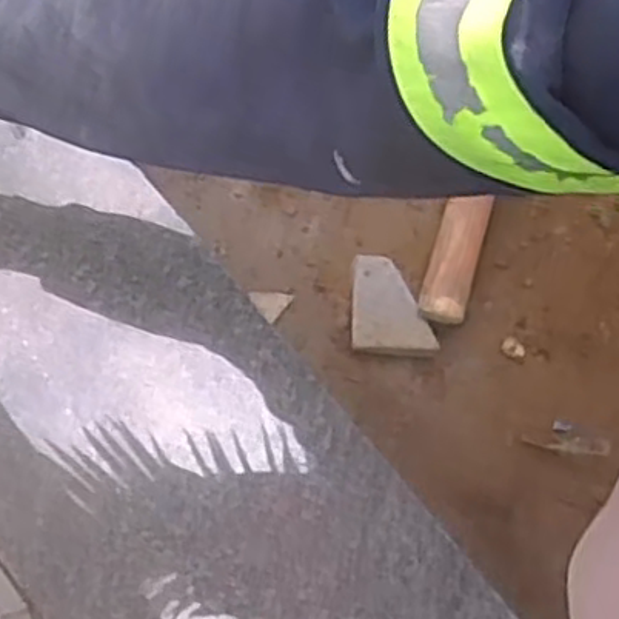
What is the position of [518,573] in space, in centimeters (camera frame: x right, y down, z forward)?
(13.0, 16.6, 63.1)

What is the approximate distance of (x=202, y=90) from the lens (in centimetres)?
34.2

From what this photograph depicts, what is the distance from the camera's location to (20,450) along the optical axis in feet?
1.67

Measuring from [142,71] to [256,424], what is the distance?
0.25 m

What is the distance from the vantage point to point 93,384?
52.4 centimetres

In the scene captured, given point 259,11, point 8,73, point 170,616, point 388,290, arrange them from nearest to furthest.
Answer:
point 259,11
point 8,73
point 170,616
point 388,290

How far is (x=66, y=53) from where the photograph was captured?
1.141ft

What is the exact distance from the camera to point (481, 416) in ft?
2.16

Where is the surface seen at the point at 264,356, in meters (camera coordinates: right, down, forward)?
(-0.027, 0.027, 0.542)

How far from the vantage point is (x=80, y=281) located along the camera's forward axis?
53.8cm

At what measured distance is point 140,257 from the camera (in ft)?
1.79

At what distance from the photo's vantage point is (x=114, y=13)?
1.101 ft

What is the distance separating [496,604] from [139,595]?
0.19 meters

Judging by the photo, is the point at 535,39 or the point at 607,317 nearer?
the point at 535,39

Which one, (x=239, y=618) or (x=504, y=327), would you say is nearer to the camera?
(x=239, y=618)

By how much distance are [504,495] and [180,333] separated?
24.8cm

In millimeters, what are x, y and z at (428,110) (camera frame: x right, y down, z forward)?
(37, -63, 288)

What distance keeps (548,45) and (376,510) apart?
34.2 cm

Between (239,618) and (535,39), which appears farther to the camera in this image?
(239,618)

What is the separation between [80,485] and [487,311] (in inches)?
12.62

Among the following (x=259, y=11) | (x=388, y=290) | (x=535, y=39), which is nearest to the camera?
(x=535, y=39)

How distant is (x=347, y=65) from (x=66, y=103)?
131mm

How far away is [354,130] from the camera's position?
1.054 feet
